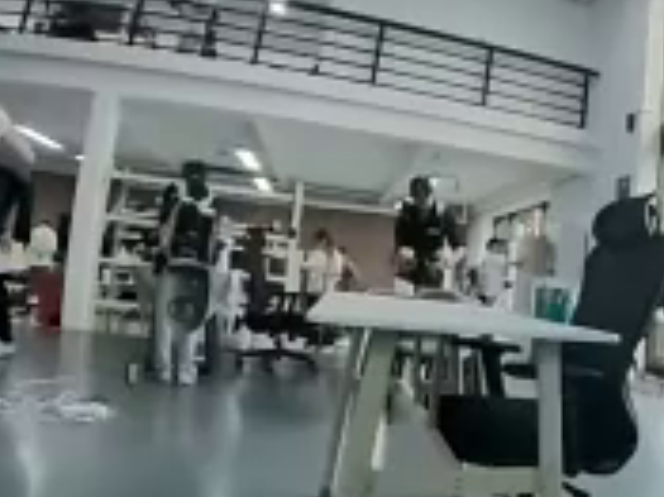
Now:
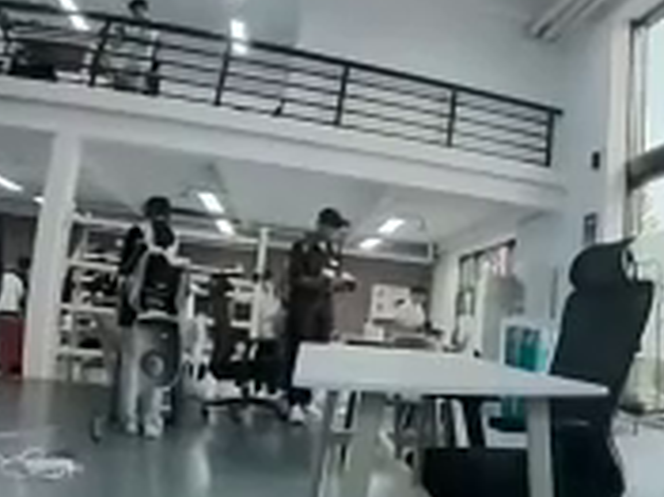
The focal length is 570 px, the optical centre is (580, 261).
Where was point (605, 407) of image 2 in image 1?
[619, 358]
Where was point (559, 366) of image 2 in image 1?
[580, 317]
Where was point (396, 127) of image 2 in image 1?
[430, 85]
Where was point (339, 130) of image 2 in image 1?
[375, 89]
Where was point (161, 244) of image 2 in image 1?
[193, 195]
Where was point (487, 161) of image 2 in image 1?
[523, 122]
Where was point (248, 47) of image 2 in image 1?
[285, 6]
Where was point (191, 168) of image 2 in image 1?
[229, 127]
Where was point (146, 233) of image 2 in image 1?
[180, 187]
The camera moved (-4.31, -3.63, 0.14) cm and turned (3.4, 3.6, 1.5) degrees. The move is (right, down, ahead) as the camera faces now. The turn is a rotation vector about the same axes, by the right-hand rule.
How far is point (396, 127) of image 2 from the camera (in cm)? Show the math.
In image 1: (430, 85)
Lens distortion: too large to triangulate
Estimated depth ≈ 575.9 cm
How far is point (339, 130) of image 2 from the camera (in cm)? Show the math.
In image 1: (375, 89)
Lens distortion: too large to triangulate
Estimated depth ≈ 524.3 cm
